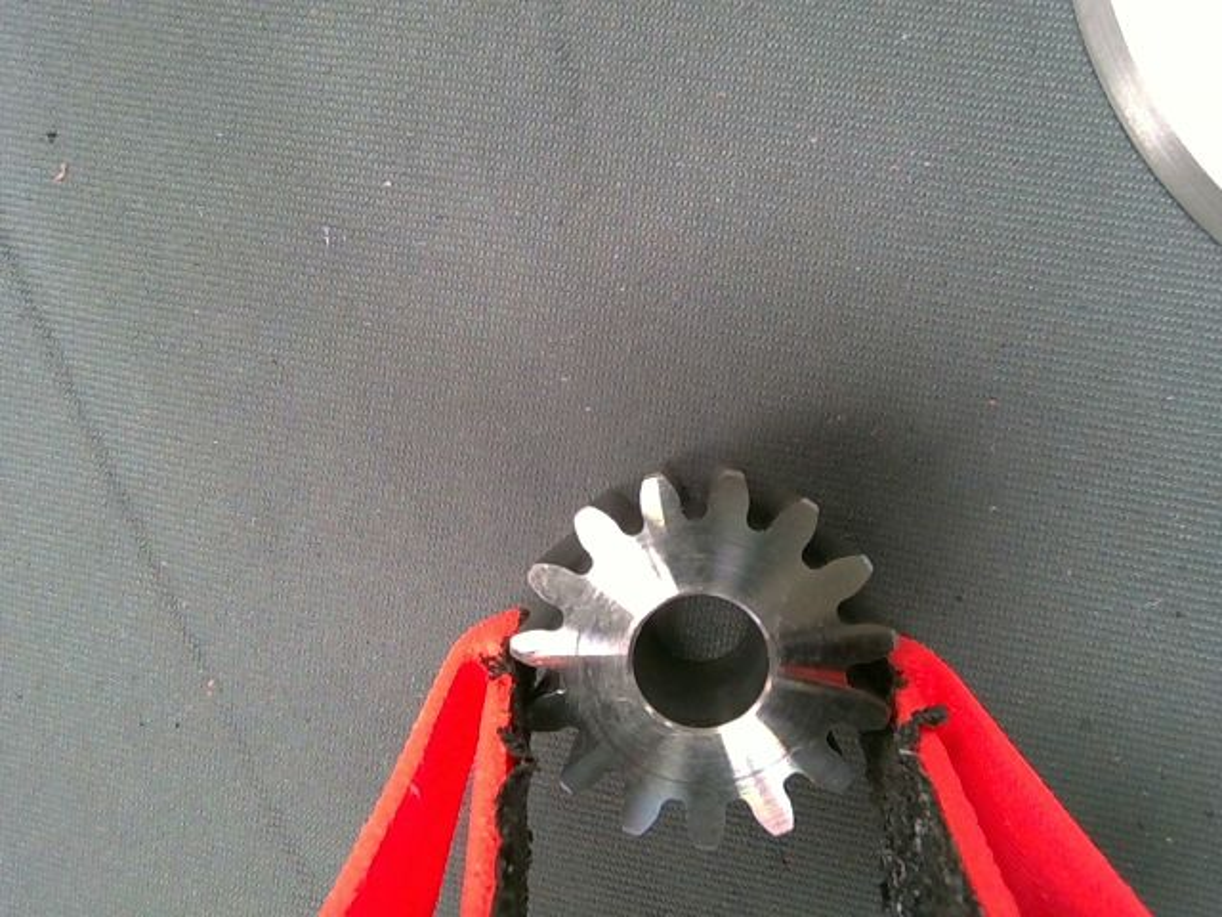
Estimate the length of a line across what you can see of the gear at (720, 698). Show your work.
Real size ≈ 4.2 cm
Edge pixels: (645, 480), (765, 828)
Apparent size = √((765 - 645)² + (828 - 480)²) = 368 px
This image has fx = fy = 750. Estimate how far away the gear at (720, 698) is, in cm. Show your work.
Distance from the camera = focal length × real size / apparent size = 750 × 4.2 / 368 = 8.6 cm
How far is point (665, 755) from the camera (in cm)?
8.2
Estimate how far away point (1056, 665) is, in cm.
10.6
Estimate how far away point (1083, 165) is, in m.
0.102
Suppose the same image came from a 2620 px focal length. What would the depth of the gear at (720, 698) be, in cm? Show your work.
Distance from the camera = focal length × real size / apparent size = 2620 × 4.2 / 368 = 29.9 cm
